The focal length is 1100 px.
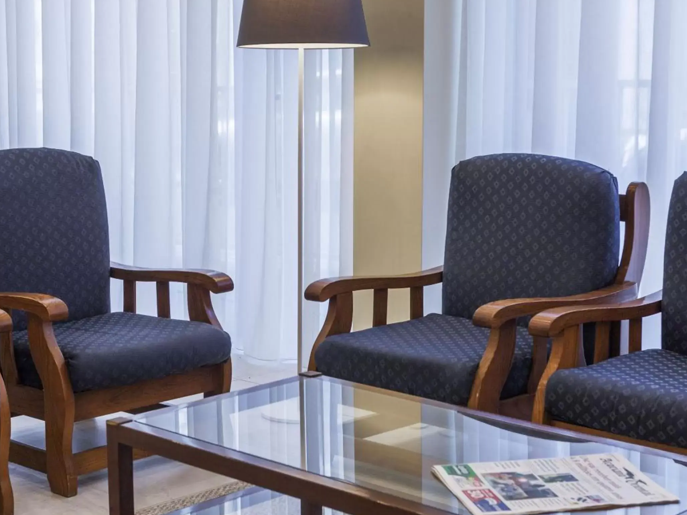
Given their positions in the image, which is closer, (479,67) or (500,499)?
(500,499)

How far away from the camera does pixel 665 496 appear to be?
1.91 metres

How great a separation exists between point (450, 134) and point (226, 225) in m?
1.18

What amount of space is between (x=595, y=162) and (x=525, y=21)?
552 millimetres

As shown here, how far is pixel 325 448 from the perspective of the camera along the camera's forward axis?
2209 millimetres

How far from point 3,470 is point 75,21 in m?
2.73

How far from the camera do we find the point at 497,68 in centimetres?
384

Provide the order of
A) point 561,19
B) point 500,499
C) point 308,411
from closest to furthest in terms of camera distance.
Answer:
point 500,499 < point 308,411 < point 561,19

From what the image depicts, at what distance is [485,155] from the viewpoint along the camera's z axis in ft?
12.0

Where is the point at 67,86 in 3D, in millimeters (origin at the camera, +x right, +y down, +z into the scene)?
(-1312, -811, 5194)

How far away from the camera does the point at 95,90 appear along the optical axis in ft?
16.3

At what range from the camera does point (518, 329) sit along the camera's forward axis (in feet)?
10.9

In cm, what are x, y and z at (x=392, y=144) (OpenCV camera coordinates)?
(18, -41, 402)

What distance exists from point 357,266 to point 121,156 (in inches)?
54.8

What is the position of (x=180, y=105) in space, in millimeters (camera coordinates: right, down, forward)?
(-714, -665, 4791)

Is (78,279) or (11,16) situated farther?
(11,16)

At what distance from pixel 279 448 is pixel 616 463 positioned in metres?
0.65

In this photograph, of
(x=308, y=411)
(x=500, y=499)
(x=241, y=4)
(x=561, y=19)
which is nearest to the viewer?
(x=500, y=499)

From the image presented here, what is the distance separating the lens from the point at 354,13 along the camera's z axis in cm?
336

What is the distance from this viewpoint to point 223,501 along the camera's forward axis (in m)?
2.49

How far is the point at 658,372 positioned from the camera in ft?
9.04

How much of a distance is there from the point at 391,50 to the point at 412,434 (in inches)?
79.9

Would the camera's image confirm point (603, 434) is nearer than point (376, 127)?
Yes
